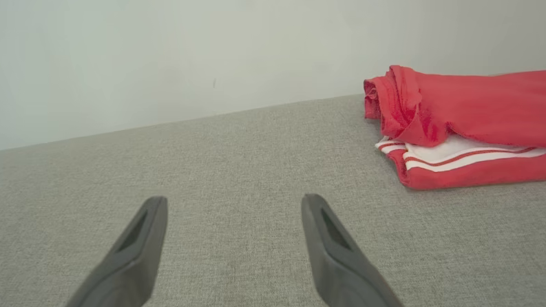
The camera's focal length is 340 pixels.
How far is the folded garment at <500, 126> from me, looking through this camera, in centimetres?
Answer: 26.2cm
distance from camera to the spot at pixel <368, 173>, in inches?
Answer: 10.5in
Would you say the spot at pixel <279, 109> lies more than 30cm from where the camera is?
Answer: yes
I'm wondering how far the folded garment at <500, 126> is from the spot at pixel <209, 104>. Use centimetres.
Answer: 45.5cm
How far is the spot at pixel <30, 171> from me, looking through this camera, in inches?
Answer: 13.7in
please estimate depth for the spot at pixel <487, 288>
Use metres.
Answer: 0.174m
